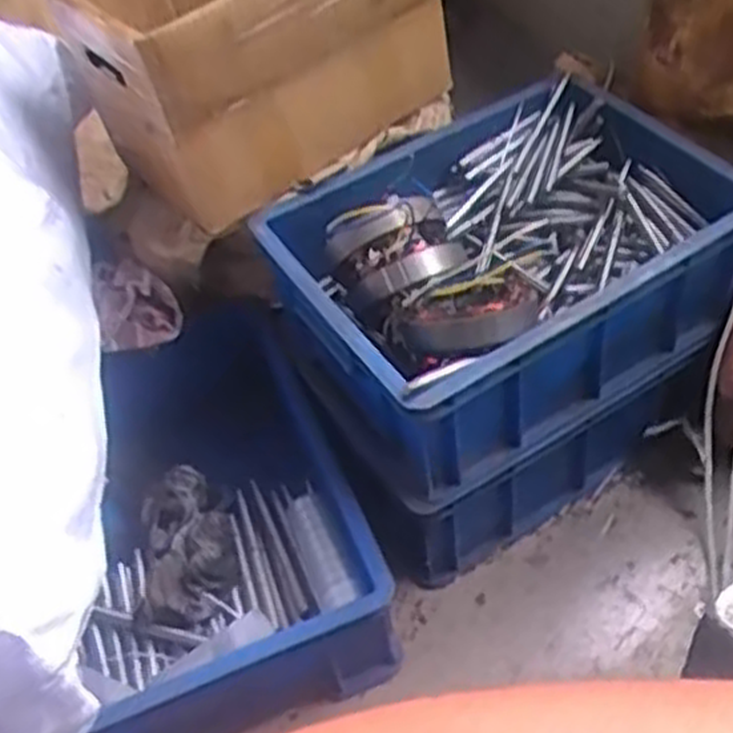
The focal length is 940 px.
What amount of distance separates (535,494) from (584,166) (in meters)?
0.347

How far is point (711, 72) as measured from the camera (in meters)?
0.969

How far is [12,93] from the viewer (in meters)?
0.926

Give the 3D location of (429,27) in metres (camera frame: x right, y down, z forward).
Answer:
(0.064, -0.346, 0.947)

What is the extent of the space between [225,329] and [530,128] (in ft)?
1.288

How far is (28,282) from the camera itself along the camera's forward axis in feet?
2.670

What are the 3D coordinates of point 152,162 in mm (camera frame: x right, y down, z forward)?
(-203, -194, 902)

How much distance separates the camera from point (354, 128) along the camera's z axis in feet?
3.123

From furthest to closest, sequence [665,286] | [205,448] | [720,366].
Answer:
[205,448] > [720,366] > [665,286]

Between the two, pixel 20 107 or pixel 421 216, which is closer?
pixel 421 216

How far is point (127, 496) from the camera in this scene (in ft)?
3.547

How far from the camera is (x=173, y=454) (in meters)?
1.085

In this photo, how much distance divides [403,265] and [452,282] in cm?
5.1

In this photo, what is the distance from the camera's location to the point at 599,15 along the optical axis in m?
1.469

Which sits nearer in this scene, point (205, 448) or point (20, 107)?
point (20, 107)

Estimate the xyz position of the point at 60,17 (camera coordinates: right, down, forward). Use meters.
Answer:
(-0.291, -0.333, 0.908)

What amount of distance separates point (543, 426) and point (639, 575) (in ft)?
0.662

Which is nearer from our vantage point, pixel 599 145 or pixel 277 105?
pixel 277 105

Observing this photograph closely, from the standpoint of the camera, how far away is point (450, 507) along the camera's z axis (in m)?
0.853

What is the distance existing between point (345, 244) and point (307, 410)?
0.191m

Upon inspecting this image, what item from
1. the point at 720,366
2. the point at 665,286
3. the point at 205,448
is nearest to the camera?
the point at 665,286

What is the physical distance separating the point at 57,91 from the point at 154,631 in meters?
0.549

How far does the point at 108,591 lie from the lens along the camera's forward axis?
87.5cm
